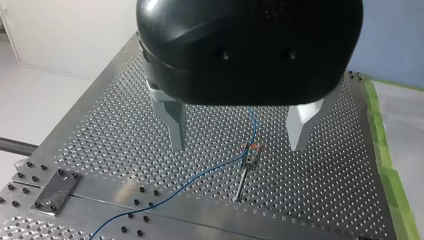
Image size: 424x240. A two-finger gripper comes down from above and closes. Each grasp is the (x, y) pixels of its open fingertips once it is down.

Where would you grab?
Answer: [[242, 144], [258, 170]]

